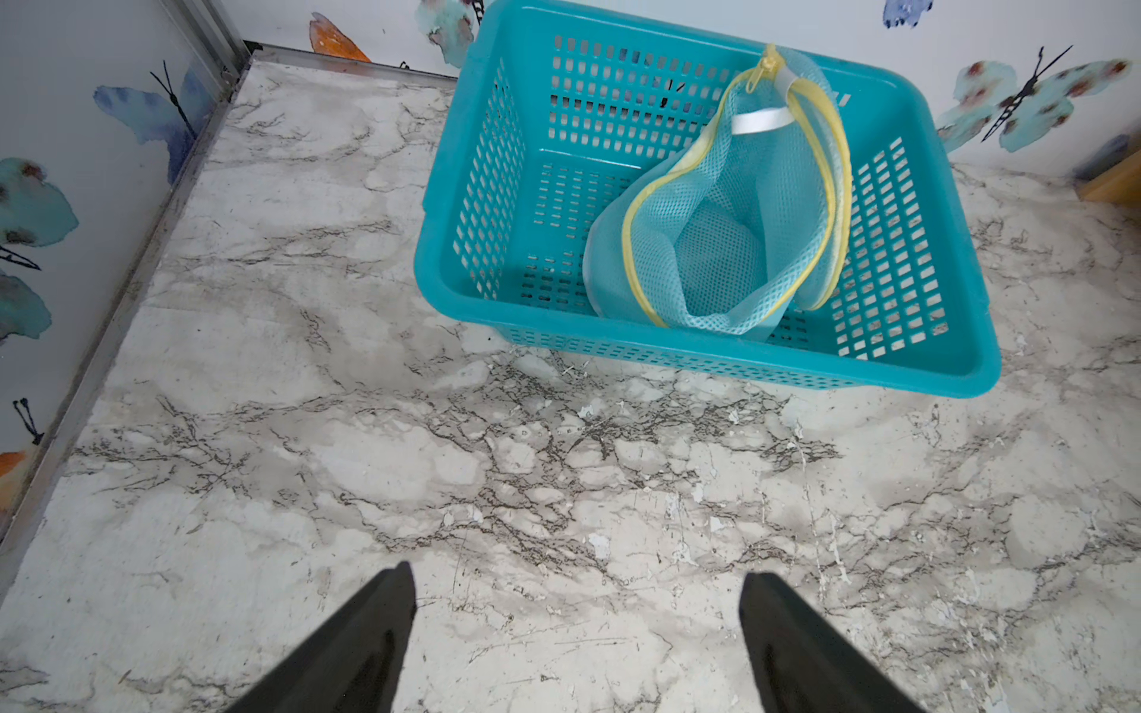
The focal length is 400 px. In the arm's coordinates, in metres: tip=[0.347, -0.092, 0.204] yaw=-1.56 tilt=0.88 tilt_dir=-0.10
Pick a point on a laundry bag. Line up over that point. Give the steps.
Laundry bag: pixel (719, 243)
Where the gripper would land: (538, 563)
Error right in the picture ≈ 0.145 m
Error up in the picture ≈ 0.233 m
Picture right, in the arm's axes = (cos(yaw), sin(yaw)) = (cos(-1.56), sin(-1.56)) = (0.011, -1.000)
Picture up, in the arm's axes = (-sin(yaw), cos(yaw)) = (1.000, 0.011)
Move = error right * picture right + error up * picture up = 0.145 * (0.011, -1.000) + 0.233 * (1.000, 0.011) = (0.235, -0.142) m
Goal = tip + move = (0.347, -0.092) + (0.235, -0.142) = (0.582, -0.234) m
Length of the move = sqrt(0.235^2 + (-0.142)^2) = 0.275 m
Lined up before moving (within 0.02 m)? 0.275 >= 0.02, so no
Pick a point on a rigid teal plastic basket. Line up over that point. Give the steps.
Rigid teal plastic basket: pixel (588, 90)
Where the gripper would land: (538, 563)
Error right in the picture ≈ 0.027 m
Error up in the picture ≈ 0.349 m
Picture right, in the arm's axes = (cos(yaw), sin(yaw)) = (cos(-1.56), sin(-1.56)) = (0.011, -1.000)
Picture up, in the arm's axes = (-sin(yaw), cos(yaw)) = (1.000, 0.011)
Move = error right * picture right + error up * picture up = 0.027 * (0.011, -1.000) + 0.349 * (1.000, 0.011) = (0.349, -0.023) m
Goal = tip + move = (0.347, -0.092) + (0.349, -0.023) = (0.696, -0.115) m
Length of the move = sqrt(0.349^2 + (-0.023)^2) = 0.350 m
Lined up before moving (within 0.02 m)? 0.350 >= 0.02, so no
